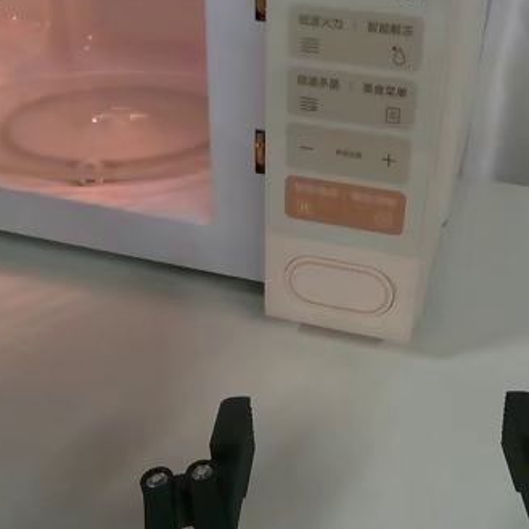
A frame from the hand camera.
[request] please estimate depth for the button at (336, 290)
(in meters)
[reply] About 0.33 m.
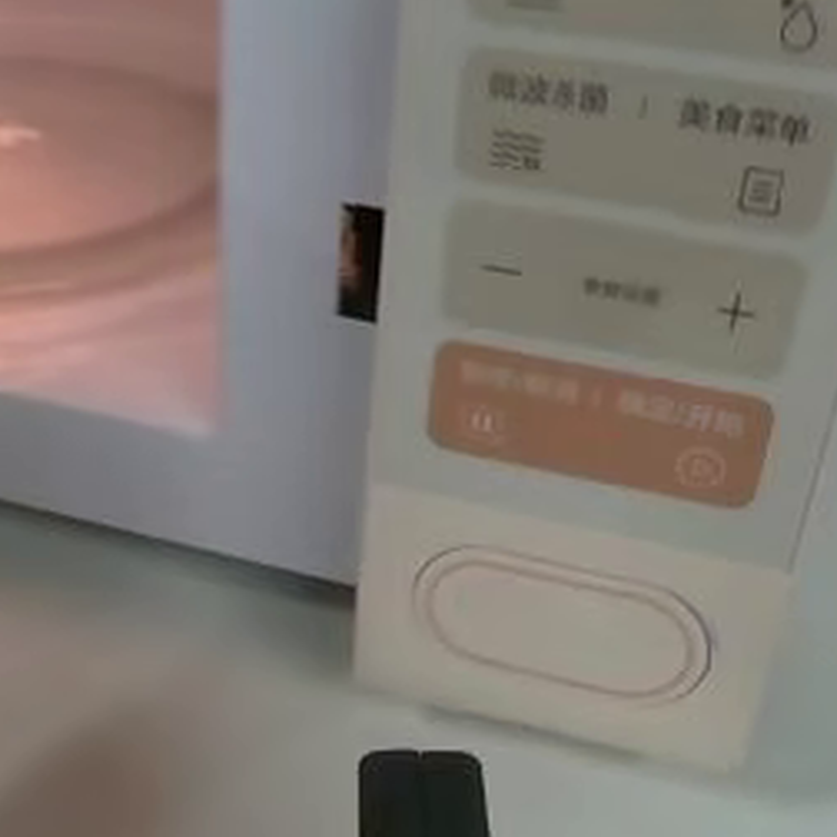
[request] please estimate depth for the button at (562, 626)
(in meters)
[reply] About 0.25 m.
